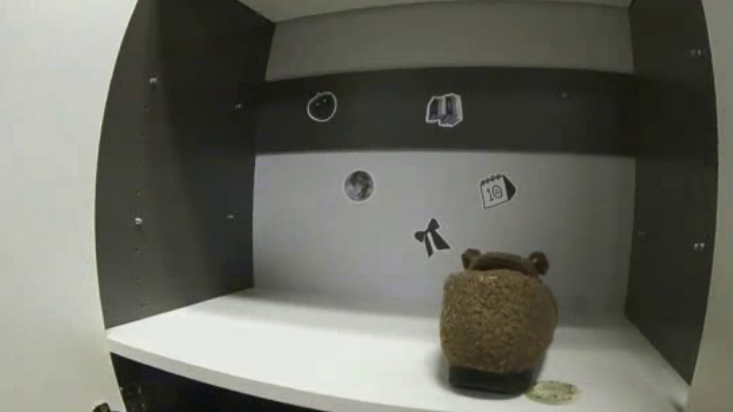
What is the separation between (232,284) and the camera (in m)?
0.548

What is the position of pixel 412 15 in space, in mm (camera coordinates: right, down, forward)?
(46, -290, 523)

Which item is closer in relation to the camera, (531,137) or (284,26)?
(531,137)

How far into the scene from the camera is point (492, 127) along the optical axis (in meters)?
0.482

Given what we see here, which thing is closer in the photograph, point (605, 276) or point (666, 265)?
point (666, 265)

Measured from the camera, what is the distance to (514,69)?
0.474 metres

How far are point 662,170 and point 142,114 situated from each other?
0.505 meters

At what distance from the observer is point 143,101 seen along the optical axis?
15.44 inches

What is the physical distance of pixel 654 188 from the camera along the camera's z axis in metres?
0.338

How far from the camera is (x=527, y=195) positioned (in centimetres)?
46.5

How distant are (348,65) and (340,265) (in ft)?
0.976

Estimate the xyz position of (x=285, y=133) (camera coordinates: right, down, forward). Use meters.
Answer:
(-0.114, -0.114, 0.580)

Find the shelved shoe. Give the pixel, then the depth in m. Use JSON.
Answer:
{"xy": [497, 323], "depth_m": 0.230}

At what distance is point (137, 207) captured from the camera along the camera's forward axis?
0.395 meters

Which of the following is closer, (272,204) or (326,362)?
(326,362)

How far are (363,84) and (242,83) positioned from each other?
16.7 cm

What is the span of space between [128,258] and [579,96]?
20.77 inches

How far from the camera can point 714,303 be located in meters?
0.170
